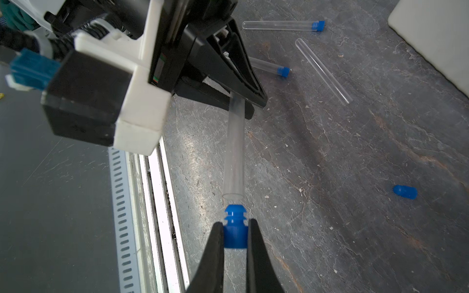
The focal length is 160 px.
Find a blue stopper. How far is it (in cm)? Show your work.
Location: (235, 229)
Edge pixels: (224, 226), (247, 226)
Size in the image = 247 − 224 = 23 px
Physical size ≈ 1.3 cm
Depth = focal length × physical size / size in the image = 160 × 1.3 / 23 = 9.0 cm
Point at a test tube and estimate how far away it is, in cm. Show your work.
Location: (290, 25)
Edge pixels: (242, 26), (324, 26)
Size in the image = 324 − 242 = 82 px
Physical size ≈ 16.4 cm
Depth = focal length × physical size / size in the image = 160 × 16.4 / 82 = 32.0 cm
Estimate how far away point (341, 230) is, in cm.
24.5
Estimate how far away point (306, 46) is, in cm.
32.2
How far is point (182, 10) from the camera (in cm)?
11.1
